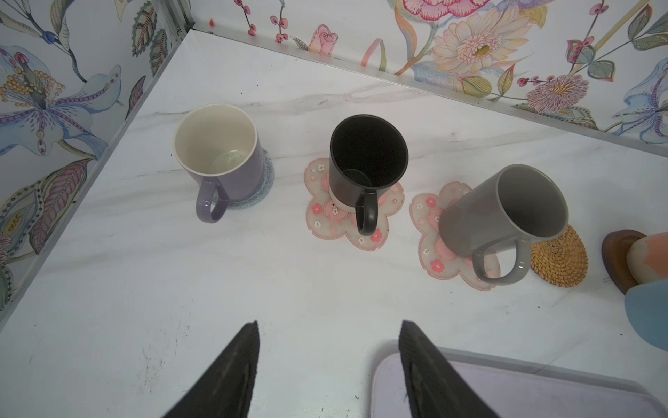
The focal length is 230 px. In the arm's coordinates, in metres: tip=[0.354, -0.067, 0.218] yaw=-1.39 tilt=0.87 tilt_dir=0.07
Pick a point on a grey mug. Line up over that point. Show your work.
Grey mug: pixel (506, 216)
Spot straight below the gripper: (309, 318)
Offset right in the image ≈ 0.187 m
Offset up in the image ≈ 0.089 m
Image right, in the arm's axes = (cos(yaw), sin(yaw)) = (cos(-1.39), sin(-1.39)) = (0.180, -0.984)
Image up, in the arm's axes = (-sin(yaw), cos(yaw)) = (0.984, 0.180)
Move = offset right × image right + offset up × image up = 0.187 × (0.180, -0.984) + 0.089 × (0.984, 0.180) = (0.121, -0.168) m
Goal = tip + move = (0.354, -0.067) + (0.121, -0.168) = (0.475, -0.235) m
Length of the move = √(0.121² + (-0.168)²) = 0.207 m
Lined up before the move (within 0.02 m)? 0.207 ≥ 0.02, so no
